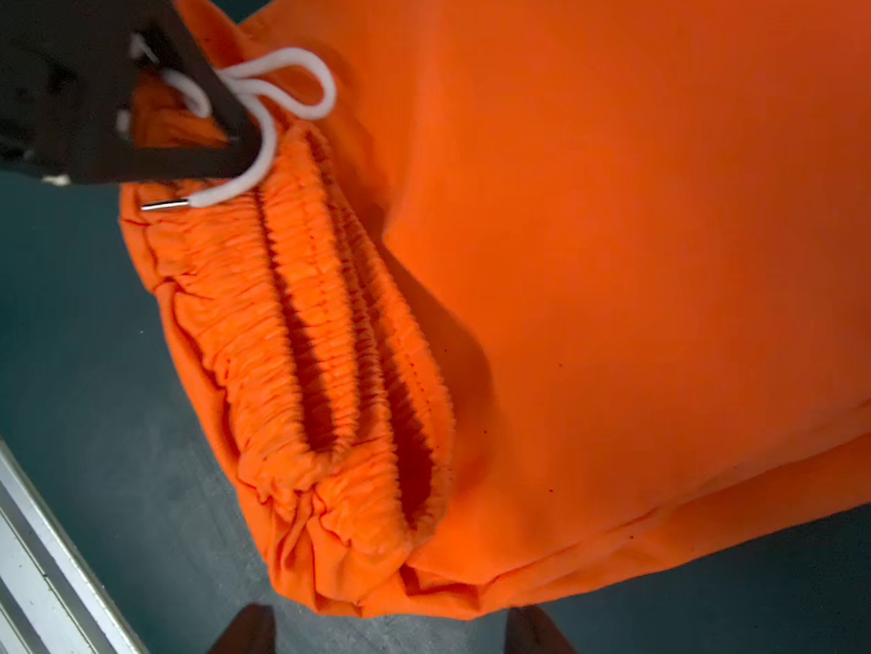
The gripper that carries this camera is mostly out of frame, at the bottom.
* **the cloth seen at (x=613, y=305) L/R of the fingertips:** right
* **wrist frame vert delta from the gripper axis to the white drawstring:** up: 9.9 cm
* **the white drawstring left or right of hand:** left
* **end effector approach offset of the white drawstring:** 13.6 cm
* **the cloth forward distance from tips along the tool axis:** 11.3 cm
